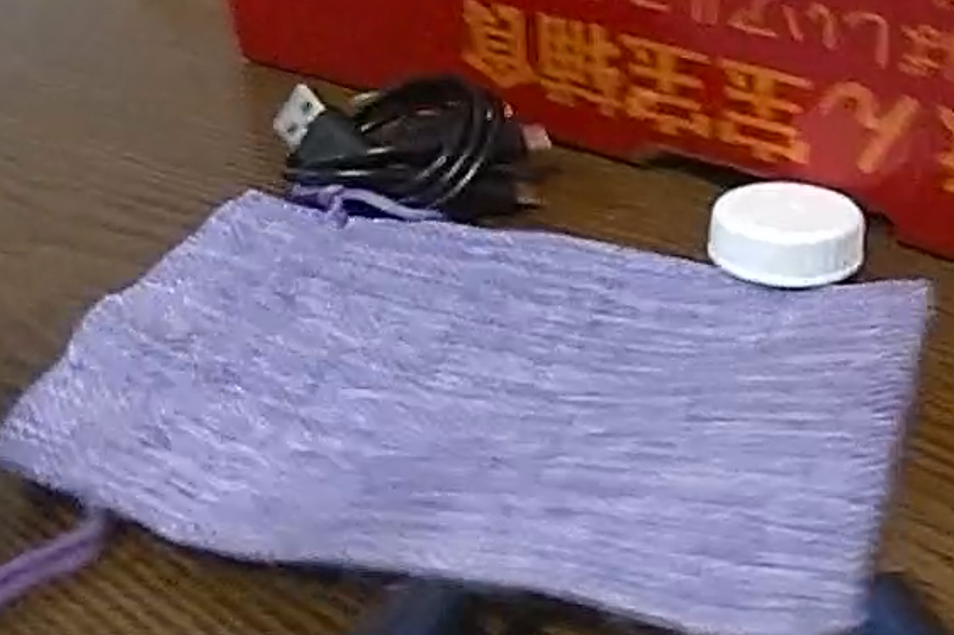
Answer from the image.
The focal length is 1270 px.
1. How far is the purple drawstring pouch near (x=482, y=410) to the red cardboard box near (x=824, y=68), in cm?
9.3 cm
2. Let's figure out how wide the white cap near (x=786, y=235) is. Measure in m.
0.030 m
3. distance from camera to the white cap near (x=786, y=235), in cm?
23.3 cm
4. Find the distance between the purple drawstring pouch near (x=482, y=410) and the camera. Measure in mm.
202 mm
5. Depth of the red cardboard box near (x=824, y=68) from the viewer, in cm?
23.7 cm
